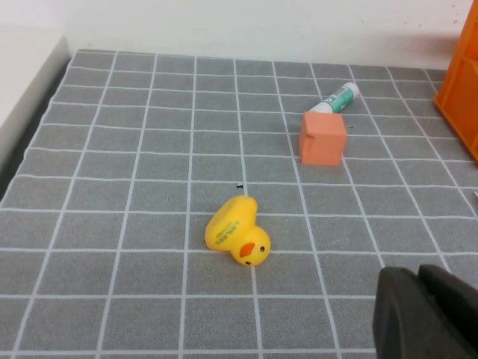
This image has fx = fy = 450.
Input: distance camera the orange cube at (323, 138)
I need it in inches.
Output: 16.3 inches
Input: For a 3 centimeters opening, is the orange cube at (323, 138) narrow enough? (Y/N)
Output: N
